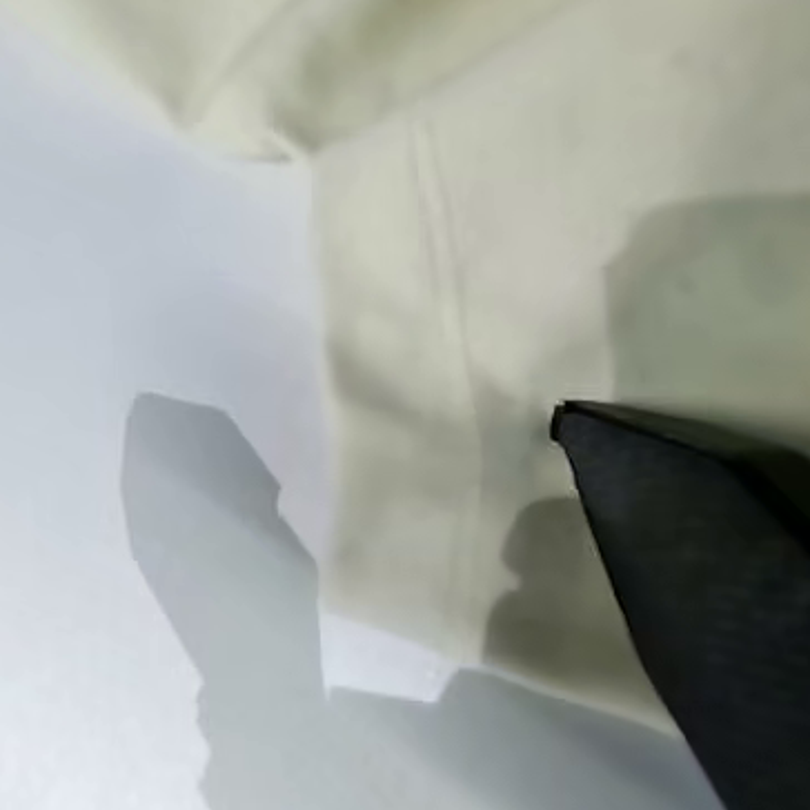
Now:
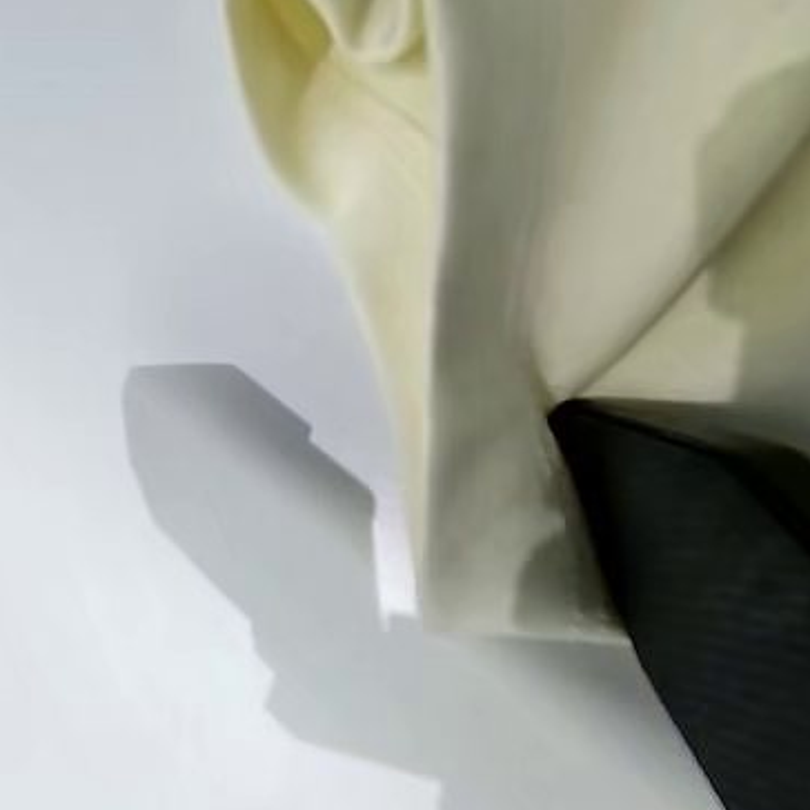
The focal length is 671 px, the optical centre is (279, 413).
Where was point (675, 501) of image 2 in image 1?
on the gripper
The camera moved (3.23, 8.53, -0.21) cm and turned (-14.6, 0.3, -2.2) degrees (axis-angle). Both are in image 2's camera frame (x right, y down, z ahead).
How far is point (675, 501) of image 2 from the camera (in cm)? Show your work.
In image 1: it moves with the camera, so can't triangulate
Estimated depth ~ 7.0 cm
